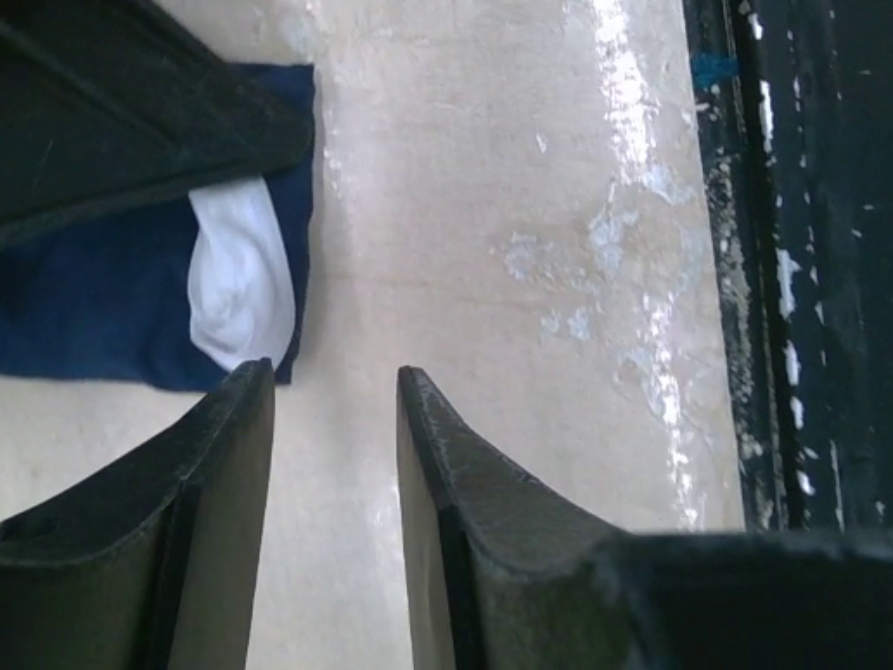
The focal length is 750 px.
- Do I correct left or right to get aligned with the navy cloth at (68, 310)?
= left
